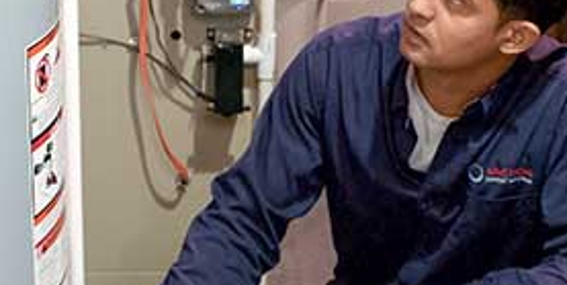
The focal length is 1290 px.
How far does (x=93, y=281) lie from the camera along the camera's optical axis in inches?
103

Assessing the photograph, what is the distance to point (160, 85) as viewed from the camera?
2.49m

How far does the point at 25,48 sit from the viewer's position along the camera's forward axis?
113cm

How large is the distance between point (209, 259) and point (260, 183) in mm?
154

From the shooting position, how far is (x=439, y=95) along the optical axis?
73.6 inches

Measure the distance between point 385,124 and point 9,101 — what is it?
0.85 m

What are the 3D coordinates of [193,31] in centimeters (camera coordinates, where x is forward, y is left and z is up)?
(244, 17, 21)

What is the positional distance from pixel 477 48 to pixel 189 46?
2.57 ft

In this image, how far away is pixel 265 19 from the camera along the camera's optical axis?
7.78 feet

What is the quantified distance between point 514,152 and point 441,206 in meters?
0.13

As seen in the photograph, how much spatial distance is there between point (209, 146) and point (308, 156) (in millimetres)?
678

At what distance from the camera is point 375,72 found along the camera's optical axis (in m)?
1.89

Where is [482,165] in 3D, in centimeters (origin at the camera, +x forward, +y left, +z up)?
(182, -28, -3)

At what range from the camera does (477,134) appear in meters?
1.82

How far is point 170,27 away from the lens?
96.3 inches

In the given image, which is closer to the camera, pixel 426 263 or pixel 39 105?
pixel 39 105

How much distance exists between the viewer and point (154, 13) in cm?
244

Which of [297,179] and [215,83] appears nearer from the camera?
[297,179]

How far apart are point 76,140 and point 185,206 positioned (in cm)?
131

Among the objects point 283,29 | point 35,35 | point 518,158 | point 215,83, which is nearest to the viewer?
point 35,35

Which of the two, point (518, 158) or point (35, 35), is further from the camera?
point (518, 158)

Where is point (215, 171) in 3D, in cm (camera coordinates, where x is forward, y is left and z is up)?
(256, 13, -6)

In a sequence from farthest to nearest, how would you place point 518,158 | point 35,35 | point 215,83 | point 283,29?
point 283,29 > point 215,83 > point 518,158 > point 35,35
